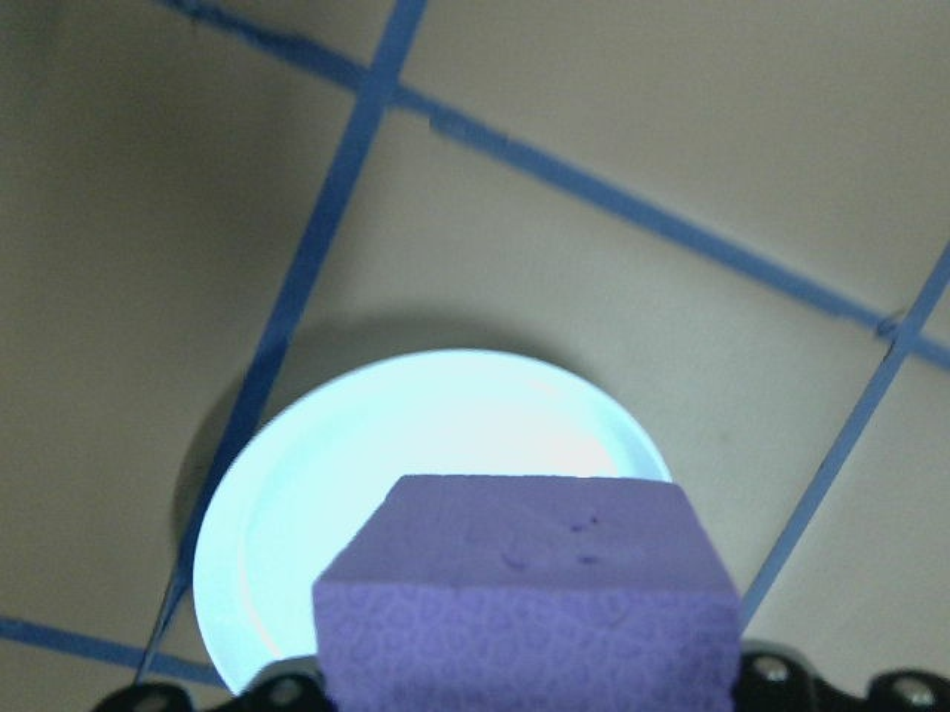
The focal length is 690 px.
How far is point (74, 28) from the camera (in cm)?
22.7
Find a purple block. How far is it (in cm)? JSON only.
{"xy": [527, 601], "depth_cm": 10.7}
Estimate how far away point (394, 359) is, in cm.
26.3
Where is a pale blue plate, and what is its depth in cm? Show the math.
Pixel: (343, 491)
Endpoints: (193, 579), (592, 386)
Span in the image = √((592 - 193)² + (579 - 386)²) = 443 px
True span ≈ 17.6 cm
Depth = focal length × true span / span in the image = 690 × 17.6 / 443 = 27.4 cm
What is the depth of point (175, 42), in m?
0.233
